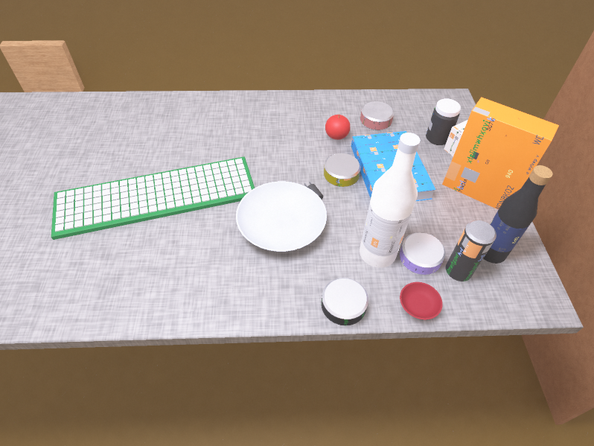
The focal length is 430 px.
- estimated depth of the surface at (448, 107) (cm): 103.2
- the can at (345, 301) z distance from camera (cm): 78.1
- nearer to lens (the keyboard at (149, 196) / the surface at (353, 97)): keyboard at (149, 196)
- distance to the surface at (372, 97) minus distance to the surface at (509, 161) (cm): 34.9
- viewer distance to the bottle at (516, 214) (cm): 77.1
- distance camera to the surface at (107, 371) (cm): 142.2
